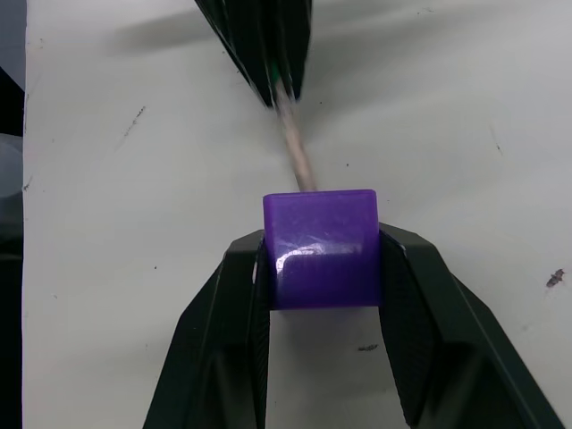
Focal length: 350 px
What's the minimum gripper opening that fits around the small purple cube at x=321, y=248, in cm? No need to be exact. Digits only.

3

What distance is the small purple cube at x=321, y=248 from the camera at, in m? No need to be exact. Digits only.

0.08

